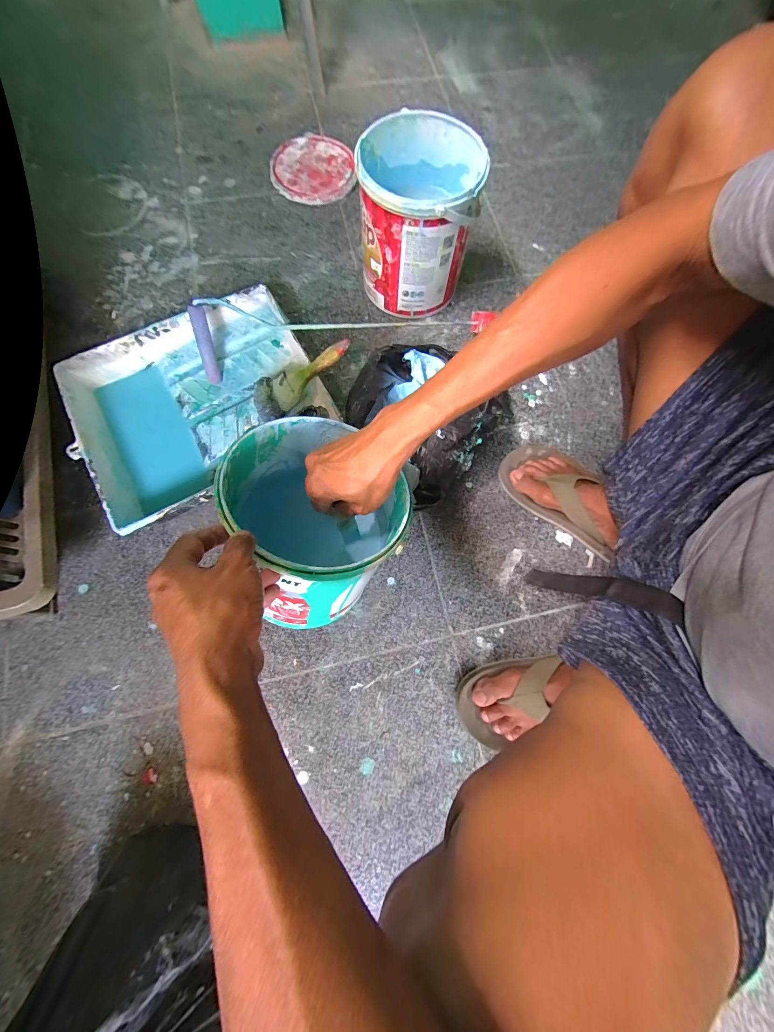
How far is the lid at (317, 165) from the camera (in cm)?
70.2
